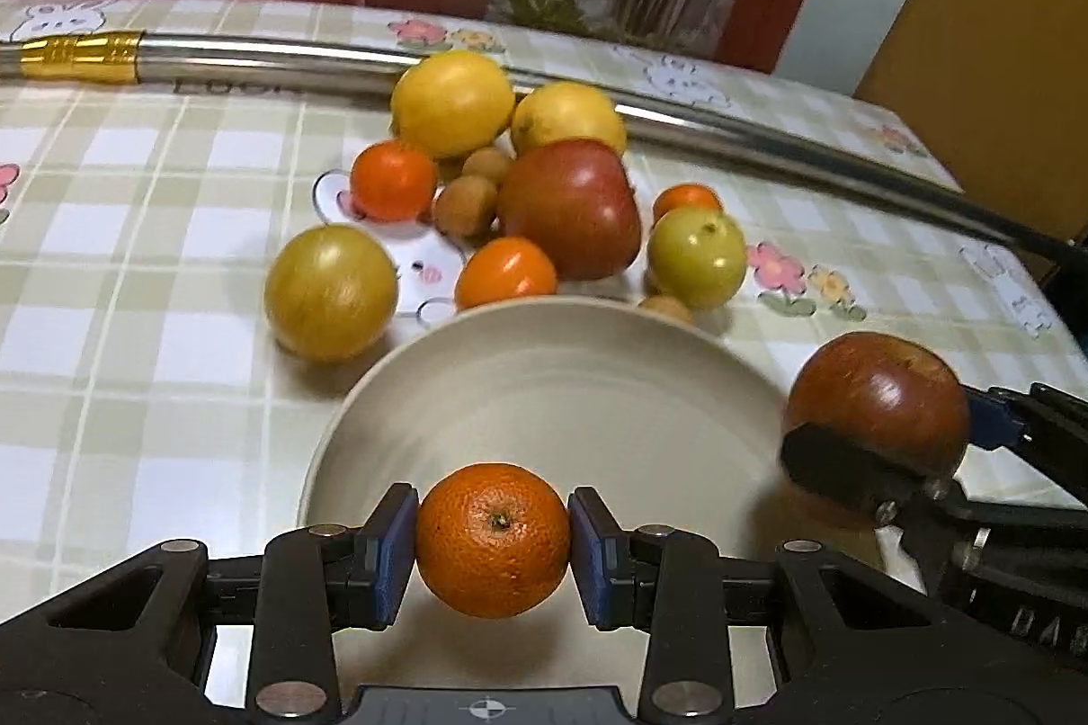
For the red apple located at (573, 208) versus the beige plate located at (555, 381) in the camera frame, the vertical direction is up.
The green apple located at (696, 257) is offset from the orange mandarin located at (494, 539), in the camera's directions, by 3.4in to the right, 3.0in up and 5.6in forward.
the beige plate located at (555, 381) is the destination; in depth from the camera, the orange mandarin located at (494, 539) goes farther
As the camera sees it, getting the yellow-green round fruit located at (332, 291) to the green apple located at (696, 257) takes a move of 5.5in to the right, 0.8in up and 2.5in forward.
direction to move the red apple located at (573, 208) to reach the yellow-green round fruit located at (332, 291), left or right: left
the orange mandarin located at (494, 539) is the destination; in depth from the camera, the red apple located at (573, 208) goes closer
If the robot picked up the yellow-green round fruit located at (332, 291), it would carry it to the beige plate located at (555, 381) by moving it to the right in the frame.
